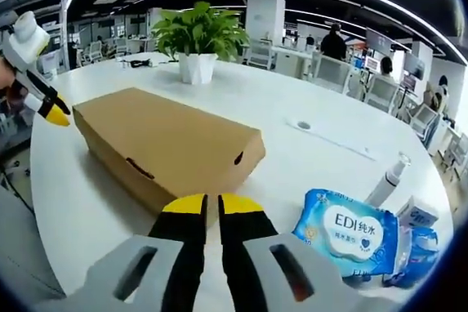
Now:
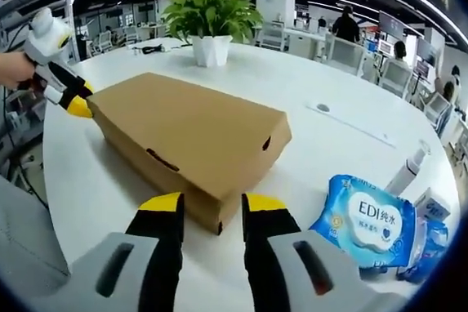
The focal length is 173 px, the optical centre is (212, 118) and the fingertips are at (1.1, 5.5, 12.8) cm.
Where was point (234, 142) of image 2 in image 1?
[206, 156]
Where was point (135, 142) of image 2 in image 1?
[116, 151]
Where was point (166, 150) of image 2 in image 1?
[145, 160]
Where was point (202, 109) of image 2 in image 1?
[180, 125]
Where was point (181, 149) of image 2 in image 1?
[159, 161]
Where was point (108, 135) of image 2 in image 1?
[91, 145]
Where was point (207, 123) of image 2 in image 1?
[184, 139]
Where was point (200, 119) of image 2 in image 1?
[177, 135]
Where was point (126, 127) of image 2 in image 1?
[108, 137]
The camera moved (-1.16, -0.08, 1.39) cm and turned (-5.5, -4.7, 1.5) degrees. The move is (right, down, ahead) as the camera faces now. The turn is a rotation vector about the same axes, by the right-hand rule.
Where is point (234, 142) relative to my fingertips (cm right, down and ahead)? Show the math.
Same point in image 1: (206, 156)
Lens distortion: small
With the camera's turn undone = (206, 156) rotated by (5.5, 4.7, -1.5) degrees = (221, 139)
Disparity in x = 221 − 234 = -13 px
Pixels from centre = 221 − 212 = 9 px
Depth = (focal length × move right − pixels from centre × move ahead) ÷ disparity = (173 × (-1.16) − 9 × 1.39) ÷ (-13) = (-200.68 − 12.51) ÷ (-13) = -213.19 ÷ (-13) = 16.4 cm
Right of the camera = (x − centre x) × depth ÷ focal length = (234 − 212) × 16.4 ÷ 173 = 2.1 cm
Down from the camera = (y − centre y) × depth ÷ focal length = (142 − 118) × 16.4 ÷ 173 = 2.3 cm
From the fingertips = (right, down, depth) − fingertips = (2.1, 2.3, 16.4) − (1.1, 5.5, 12.8) = (1.0, -3.2, 3.6) cm
Between the fingers? no
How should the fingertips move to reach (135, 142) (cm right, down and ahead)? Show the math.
Same point in image 1: (116, 151)
Lens distortion: too large to triangulate
Depth by eye ≈ 16.0 cm
Right of the camera ≈ -7.8 cm
Down from the camera ≈ 2.4 cm
From the fingertips = (right, down, depth) − fingertips = (-7.8, 2.4, 16.0) − (1.1, 5.5, 12.8) = (-8.9, -3.1, 3.2) cm
Between the fingers? no
